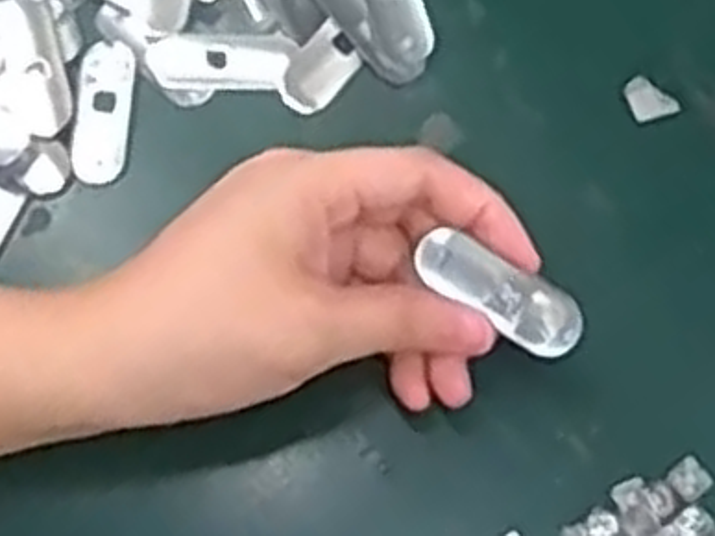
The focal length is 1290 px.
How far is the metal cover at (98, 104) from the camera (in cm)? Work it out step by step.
Endpoints: (109, 41), (93, 185)
Actual span ≈ 4.8 cm
Apparent span = √((109 - 93)² + (185 - 41)²) = 145 px
Distance from the camera = focal length · actual span / apparent span = 1290 · 4.8 / 145 = 42.7 cm
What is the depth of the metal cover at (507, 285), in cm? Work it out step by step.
Endpoints: (419, 240), (578, 343)
Actual span ≈ 5.3 cm
Apparent span = √((578 - 419)² + (343 - 240)²) = 189 px
Distance from the camera = focal length · actual span / apparent span = 1290 · 5.3 / 189 = 36.2 cm
